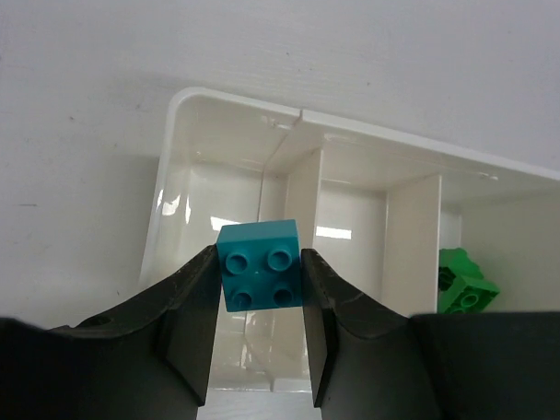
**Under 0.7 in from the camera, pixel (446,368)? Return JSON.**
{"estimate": false}

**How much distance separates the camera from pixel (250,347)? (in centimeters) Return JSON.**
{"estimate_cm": 25.5}

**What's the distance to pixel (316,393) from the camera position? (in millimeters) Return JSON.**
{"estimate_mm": 98}

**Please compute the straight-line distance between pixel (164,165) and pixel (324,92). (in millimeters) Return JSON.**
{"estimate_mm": 180}

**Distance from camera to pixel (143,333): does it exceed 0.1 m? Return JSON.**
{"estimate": false}

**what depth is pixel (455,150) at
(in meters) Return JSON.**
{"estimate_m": 0.214}

